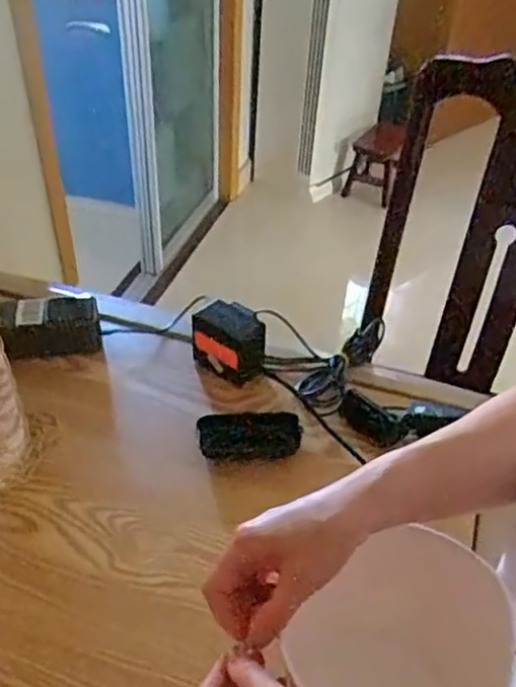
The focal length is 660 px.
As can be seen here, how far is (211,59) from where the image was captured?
7.645 ft

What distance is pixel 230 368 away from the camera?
763mm

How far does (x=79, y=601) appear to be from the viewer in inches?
21.36

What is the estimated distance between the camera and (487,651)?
0.444m

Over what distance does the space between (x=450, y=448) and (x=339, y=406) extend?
323mm

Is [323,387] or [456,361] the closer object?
[323,387]

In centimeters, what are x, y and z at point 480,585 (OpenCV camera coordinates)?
(16.8, 18.3, 47.8)

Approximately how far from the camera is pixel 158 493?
63.8cm

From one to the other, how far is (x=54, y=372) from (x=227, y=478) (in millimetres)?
250

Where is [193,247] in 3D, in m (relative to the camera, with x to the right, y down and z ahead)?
(-0.257, -0.362, 2.650)

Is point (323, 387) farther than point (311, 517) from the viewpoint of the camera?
Yes

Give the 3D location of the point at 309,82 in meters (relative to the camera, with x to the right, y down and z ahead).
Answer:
(0.188, -0.945, 2.589)

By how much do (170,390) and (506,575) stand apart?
43.5 centimetres

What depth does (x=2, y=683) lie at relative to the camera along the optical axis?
48.1 cm

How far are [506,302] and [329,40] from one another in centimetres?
166.2

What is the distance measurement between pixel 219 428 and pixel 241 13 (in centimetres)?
228.3

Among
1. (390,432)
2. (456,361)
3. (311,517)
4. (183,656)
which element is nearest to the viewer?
(311,517)

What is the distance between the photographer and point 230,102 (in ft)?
8.462

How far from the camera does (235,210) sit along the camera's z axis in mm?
2700

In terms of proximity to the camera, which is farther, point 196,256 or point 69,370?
point 196,256

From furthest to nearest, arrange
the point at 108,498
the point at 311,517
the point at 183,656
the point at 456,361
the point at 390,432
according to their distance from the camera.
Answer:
the point at 456,361
the point at 390,432
the point at 108,498
the point at 183,656
the point at 311,517

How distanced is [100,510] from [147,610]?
11.8 cm

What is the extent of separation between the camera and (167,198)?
2.482 meters
